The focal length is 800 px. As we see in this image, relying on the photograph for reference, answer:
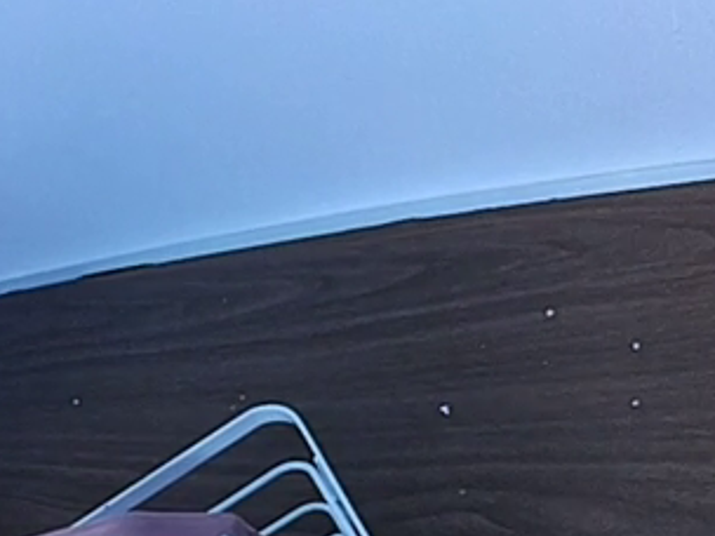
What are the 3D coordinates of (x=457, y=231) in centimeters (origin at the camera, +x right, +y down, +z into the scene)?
(6.7, -2.5, 53.8)

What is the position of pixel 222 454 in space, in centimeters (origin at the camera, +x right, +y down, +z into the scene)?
(-8.2, 11.4, 47.3)

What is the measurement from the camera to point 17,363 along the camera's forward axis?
2.026 ft

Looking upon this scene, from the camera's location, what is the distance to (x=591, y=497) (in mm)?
373

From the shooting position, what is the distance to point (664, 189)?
498 mm

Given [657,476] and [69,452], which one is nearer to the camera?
[657,476]

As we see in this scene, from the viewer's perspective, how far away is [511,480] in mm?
395

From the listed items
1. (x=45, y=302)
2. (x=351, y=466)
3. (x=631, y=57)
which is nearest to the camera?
(x=351, y=466)

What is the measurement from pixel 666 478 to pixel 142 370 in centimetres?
36.3

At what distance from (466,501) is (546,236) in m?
0.190

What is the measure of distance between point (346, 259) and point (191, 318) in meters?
0.122

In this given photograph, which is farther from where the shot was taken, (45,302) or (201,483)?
(45,302)

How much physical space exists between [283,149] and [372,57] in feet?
0.345

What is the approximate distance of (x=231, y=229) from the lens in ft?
2.084

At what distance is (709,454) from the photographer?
365mm

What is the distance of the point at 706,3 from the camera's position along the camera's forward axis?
0.438 meters

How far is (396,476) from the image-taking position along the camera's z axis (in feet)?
1.379

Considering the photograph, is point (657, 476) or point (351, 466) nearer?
point (657, 476)

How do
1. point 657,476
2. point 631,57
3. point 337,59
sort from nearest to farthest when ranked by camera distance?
point 657,476
point 631,57
point 337,59

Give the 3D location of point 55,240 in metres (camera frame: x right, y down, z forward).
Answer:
(-0.270, -0.028, 0.684)

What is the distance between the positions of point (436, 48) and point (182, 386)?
0.280 metres

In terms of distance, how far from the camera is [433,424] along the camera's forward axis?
43.7 centimetres

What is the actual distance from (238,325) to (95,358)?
0.407ft
